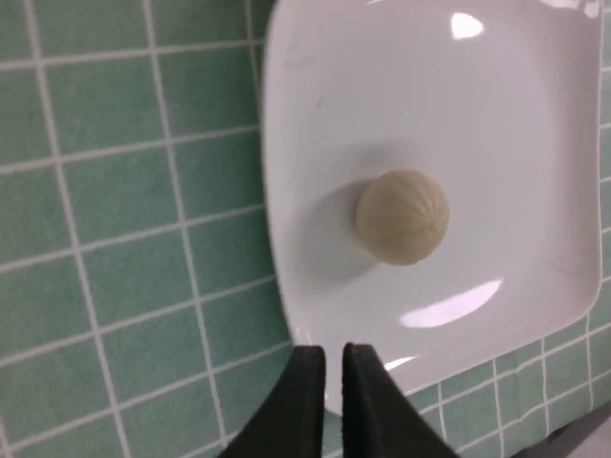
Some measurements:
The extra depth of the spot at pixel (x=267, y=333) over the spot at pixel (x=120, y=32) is fifty-seven millimetres.
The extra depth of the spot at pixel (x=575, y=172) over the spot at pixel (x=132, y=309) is one hundred fourteen millimetres.
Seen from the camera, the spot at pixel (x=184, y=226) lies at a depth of two hundred seventy-nine millimetres.
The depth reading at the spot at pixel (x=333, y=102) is two hundred ninety-nine millimetres.
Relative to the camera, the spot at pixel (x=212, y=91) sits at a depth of two hundred seventy-five millimetres.
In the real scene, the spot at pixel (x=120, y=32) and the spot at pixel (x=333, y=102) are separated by one hundred seven millimetres, point to point.
